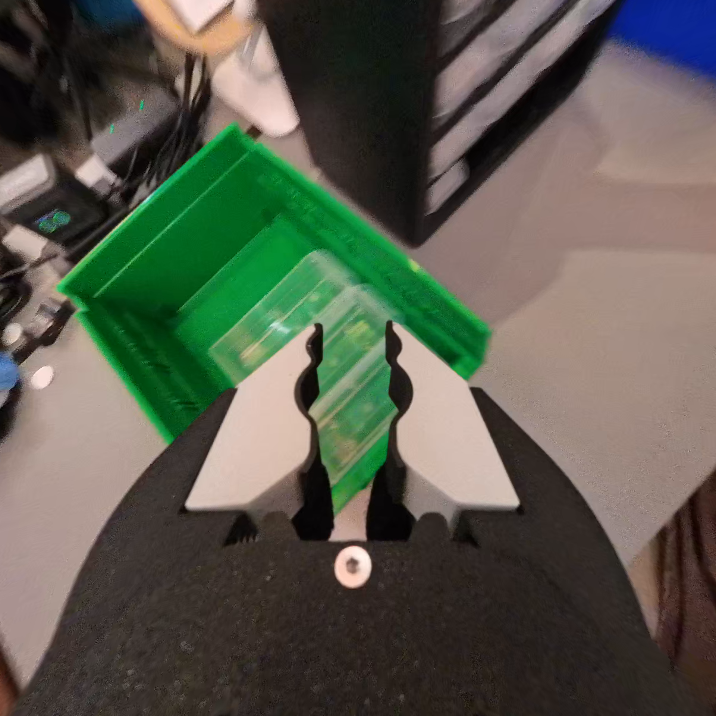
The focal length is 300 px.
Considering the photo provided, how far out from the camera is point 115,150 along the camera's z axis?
38.7 centimetres

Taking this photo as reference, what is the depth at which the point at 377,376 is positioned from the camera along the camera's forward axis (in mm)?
298

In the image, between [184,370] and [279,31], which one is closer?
[279,31]

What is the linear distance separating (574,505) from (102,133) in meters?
0.605

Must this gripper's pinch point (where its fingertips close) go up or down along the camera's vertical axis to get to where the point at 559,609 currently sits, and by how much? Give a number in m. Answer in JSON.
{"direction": "down", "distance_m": 0.052}

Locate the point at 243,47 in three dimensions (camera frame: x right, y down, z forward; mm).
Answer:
(-140, -379, 367)

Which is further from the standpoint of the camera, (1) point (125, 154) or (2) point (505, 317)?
(1) point (125, 154)

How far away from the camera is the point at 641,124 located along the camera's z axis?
12.41 inches

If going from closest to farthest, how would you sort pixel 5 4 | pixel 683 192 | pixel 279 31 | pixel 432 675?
pixel 432 675, pixel 279 31, pixel 683 192, pixel 5 4

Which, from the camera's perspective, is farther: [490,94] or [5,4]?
[5,4]

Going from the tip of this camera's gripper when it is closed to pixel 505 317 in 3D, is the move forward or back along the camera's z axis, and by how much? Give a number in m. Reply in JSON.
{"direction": "forward", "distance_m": 0.142}

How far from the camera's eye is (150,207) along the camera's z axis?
0.260 m

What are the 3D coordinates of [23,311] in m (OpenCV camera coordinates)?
(-0.426, -0.059, 0.383)

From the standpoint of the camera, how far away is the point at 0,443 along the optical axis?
0.347 m

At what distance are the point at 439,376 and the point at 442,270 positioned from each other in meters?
0.243

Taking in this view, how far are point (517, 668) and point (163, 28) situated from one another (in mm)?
406

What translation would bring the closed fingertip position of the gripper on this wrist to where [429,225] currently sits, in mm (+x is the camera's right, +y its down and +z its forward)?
(73, -120, 152)

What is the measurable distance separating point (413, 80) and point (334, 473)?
0.292 metres

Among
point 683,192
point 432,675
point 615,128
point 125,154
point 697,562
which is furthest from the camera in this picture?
point 125,154

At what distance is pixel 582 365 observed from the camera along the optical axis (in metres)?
0.276

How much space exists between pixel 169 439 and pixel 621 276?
0.413m

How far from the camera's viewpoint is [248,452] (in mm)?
74

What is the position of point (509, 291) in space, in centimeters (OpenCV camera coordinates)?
(15.1, -6.6, 29.9)

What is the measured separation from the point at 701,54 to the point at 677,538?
1.535 ft

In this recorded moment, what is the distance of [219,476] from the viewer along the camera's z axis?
6.8cm

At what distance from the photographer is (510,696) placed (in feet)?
0.124

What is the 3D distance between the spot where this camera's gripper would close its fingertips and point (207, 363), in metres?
0.243
